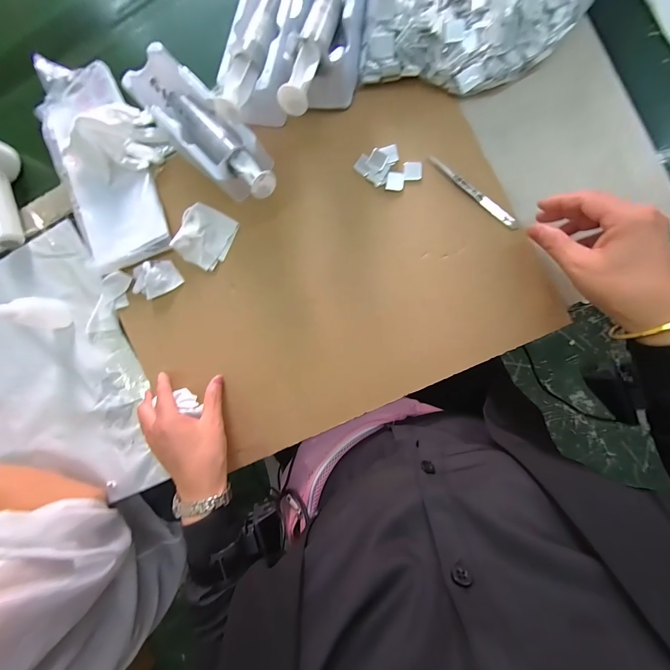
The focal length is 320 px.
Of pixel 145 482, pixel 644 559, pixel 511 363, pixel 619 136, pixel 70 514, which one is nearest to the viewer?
pixel 644 559

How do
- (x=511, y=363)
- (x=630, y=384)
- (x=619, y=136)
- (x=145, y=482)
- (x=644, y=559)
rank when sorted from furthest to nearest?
(x=511, y=363), (x=145, y=482), (x=619, y=136), (x=630, y=384), (x=644, y=559)

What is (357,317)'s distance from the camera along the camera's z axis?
422 millimetres

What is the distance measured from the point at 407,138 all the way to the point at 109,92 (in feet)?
1.355

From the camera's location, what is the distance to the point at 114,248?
0.417m

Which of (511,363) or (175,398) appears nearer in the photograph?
(175,398)

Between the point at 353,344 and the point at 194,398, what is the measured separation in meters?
0.218

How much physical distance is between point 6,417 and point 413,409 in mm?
614

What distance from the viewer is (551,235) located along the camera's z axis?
1.003ft

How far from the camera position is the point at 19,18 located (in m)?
0.541

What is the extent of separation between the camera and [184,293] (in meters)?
0.431

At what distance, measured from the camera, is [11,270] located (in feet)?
1.536

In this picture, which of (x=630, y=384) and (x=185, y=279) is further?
(x=185, y=279)

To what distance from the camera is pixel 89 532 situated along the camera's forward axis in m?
0.410

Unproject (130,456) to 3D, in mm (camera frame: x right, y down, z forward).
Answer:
(-291, 174, 454)

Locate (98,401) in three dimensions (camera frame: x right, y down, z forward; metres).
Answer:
(-0.339, 0.095, 0.455)

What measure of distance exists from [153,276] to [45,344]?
0.201m

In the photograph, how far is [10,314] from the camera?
39.2 centimetres

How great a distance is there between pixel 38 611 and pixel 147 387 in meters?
0.259

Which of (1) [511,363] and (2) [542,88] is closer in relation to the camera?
(2) [542,88]

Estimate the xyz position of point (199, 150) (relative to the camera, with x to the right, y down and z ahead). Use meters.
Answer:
(-0.159, -0.217, 0.374)

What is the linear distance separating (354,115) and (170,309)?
0.343 metres

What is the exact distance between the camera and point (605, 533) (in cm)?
17.9
